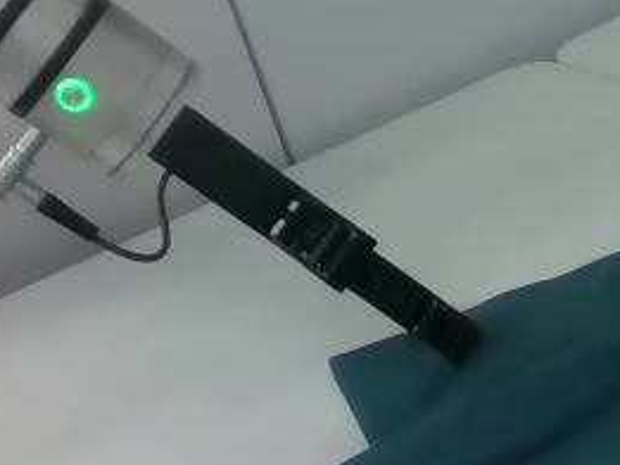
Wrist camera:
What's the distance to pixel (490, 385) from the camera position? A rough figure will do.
about 562 mm
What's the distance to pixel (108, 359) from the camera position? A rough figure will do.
about 719 mm
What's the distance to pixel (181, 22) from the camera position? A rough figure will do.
about 850 mm
